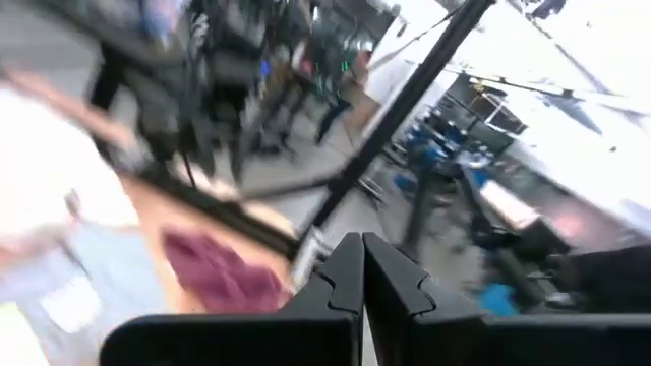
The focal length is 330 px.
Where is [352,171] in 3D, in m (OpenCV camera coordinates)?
(0.052, -0.032, 0.708)

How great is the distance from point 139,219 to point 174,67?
70.3 cm

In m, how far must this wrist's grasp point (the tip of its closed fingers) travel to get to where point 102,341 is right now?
0.429

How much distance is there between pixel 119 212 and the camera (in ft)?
1.869

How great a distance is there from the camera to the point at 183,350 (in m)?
0.036

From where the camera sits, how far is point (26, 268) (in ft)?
1.350

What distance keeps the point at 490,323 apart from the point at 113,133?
90.4 cm

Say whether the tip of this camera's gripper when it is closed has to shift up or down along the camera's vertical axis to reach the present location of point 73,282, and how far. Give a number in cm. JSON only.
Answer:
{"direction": "down", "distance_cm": 10.4}

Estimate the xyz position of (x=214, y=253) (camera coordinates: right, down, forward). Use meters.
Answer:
(-0.204, 0.121, 0.589)

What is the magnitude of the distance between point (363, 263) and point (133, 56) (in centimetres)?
105.8

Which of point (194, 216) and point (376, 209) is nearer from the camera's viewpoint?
point (194, 216)

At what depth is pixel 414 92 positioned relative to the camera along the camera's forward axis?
652mm

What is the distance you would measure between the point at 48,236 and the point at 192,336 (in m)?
0.574

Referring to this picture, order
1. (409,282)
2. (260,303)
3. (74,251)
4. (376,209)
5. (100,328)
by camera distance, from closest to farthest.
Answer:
1. (409,282)
2. (100,328)
3. (74,251)
4. (260,303)
5. (376,209)

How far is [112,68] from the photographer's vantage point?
921 millimetres

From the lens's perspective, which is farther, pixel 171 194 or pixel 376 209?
pixel 376 209

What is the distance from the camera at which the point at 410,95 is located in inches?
25.78

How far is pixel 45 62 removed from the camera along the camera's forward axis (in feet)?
8.406

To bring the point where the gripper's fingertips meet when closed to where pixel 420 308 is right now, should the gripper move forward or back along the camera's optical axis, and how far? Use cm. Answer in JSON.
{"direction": "back", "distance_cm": 4.9}

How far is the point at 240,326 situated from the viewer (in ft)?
0.117

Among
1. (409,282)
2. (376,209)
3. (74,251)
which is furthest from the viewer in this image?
(376,209)

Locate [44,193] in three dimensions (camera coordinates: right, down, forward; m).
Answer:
(-0.378, 0.010, 0.434)

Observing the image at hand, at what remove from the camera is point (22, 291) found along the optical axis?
1.230 ft

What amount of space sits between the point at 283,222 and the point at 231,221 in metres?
0.182

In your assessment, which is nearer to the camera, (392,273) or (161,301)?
(392,273)

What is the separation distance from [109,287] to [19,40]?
10.859 feet

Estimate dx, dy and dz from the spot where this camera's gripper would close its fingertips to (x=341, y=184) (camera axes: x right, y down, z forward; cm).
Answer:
(1.9, -2.3, 60.9)
